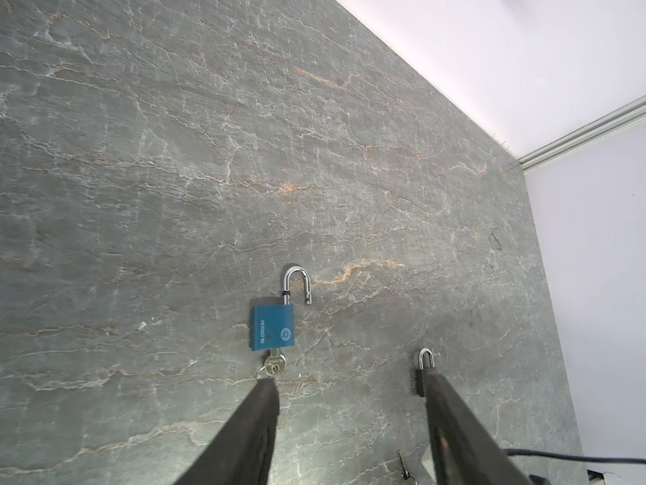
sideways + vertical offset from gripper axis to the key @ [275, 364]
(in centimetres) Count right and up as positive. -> -6.0, -11.1
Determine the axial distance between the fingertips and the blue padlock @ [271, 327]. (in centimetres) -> 12.1
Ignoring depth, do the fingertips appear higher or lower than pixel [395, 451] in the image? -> higher
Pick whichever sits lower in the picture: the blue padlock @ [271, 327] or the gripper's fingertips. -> the gripper's fingertips
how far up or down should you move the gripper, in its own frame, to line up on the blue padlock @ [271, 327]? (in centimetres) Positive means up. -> -8.5
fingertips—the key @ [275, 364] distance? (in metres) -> 0.165
